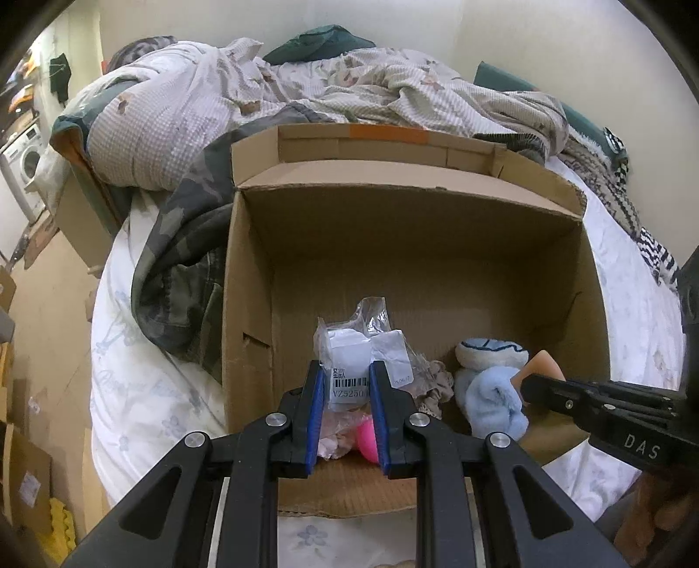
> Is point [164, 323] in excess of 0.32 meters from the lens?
no
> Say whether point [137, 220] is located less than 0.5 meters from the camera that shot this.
yes
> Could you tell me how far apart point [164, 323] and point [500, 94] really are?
distance from point [164, 323] to point [500, 94] is roughly 0.982 meters
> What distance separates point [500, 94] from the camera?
Point [500, 94] sits 0.551 meters from the camera.
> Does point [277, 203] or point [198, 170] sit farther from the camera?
From the camera's viewpoint, the farther of point [277, 203] and point [198, 170] is point [198, 170].
